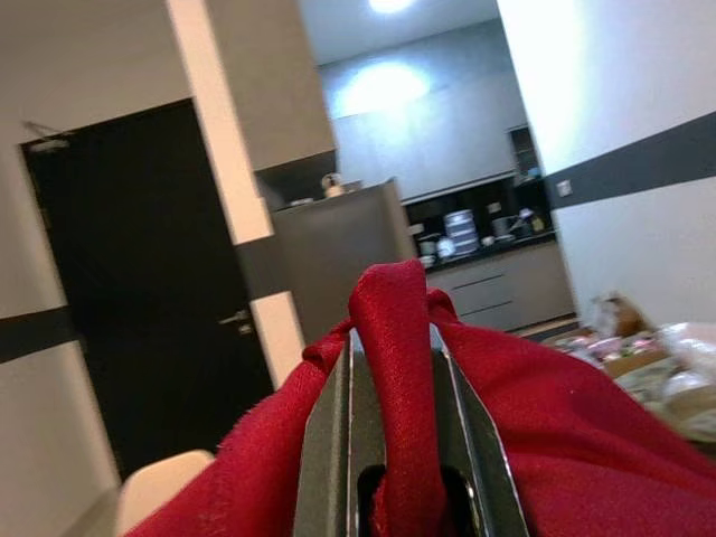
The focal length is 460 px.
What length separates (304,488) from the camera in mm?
68

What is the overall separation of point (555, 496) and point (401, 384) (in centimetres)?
3.4

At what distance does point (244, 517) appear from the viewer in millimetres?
84

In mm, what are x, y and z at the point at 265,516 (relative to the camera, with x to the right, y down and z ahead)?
(-17, 45, 84)

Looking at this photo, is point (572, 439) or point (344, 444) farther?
point (572, 439)

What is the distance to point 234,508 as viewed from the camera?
85 mm

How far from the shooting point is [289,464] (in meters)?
0.089

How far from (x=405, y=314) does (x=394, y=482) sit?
0.030 meters

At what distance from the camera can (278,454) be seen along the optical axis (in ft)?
0.295

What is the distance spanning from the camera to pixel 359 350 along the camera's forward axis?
0.085 m

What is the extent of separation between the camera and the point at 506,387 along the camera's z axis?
4.11 inches

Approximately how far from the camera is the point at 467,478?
6.5 cm

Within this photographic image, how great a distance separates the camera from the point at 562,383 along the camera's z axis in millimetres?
105

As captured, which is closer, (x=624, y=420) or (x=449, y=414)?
(x=449, y=414)

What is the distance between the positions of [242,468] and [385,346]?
38 mm

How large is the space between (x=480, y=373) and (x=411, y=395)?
0.041 meters

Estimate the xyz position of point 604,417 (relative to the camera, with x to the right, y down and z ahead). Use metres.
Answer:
(0.056, 0.033, 0.103)

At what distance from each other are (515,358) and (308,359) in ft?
0.167

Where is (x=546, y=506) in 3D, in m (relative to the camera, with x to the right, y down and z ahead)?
(0.032, 0.039, 0.077)

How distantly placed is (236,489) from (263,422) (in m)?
0.014
